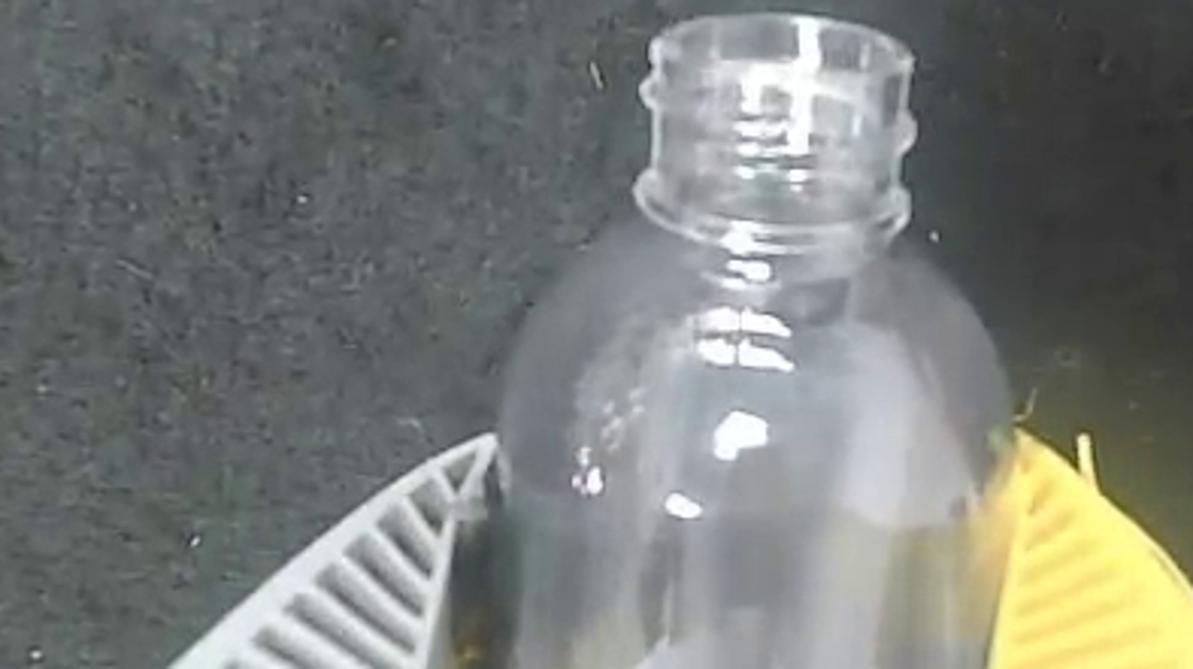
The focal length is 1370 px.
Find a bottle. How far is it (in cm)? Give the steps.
Position in the image: (758, 401)
Edges: (510, 522), (991, 522)
Apparent span = 991 − 510 = 481 px
True span ≈ 3.9 cm
Distance = focal length × true span / apparent span = 1370 × 3.9 / 481 = 11.1 cm
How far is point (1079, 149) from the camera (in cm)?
16.1
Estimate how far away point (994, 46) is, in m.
0.158
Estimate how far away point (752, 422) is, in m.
0.104
